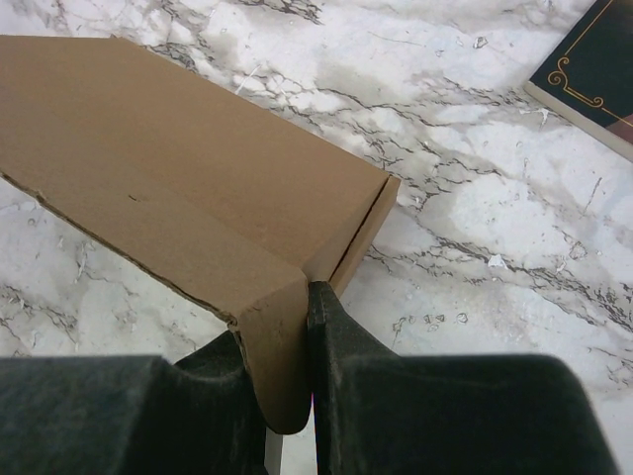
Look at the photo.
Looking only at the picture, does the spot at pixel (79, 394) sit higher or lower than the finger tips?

Lower.

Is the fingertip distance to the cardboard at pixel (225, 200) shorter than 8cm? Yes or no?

Yes.

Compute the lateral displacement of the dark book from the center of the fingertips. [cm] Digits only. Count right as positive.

15.6

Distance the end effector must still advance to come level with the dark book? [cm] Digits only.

11.9

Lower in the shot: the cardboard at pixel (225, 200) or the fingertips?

The fingertips.

